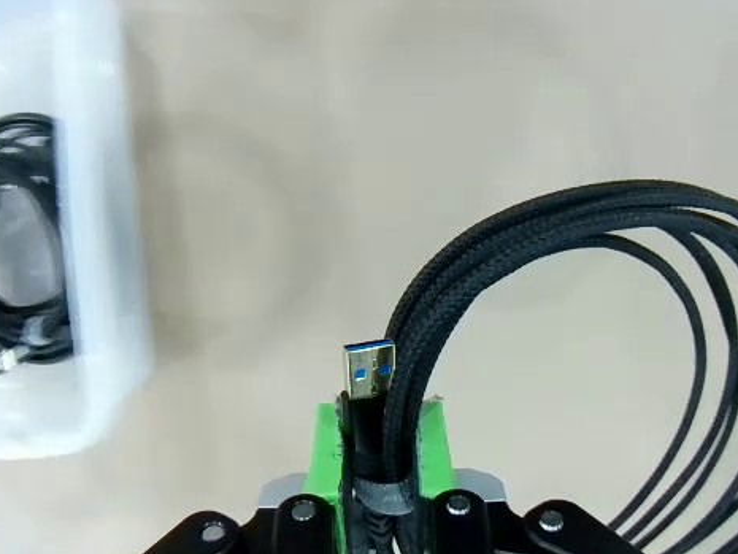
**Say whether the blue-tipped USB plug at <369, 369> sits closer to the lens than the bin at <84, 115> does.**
yes

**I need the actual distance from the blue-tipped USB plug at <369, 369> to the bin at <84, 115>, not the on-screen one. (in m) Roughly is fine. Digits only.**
0.25

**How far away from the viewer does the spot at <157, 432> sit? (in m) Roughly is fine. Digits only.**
0.39

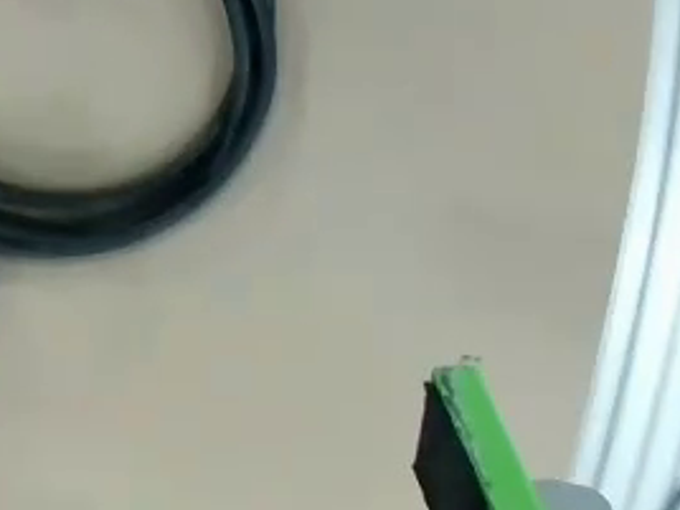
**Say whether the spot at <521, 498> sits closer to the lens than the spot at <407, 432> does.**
yes

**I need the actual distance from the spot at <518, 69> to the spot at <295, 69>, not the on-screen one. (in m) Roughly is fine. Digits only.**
0.09

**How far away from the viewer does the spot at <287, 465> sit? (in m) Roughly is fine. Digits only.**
0.35

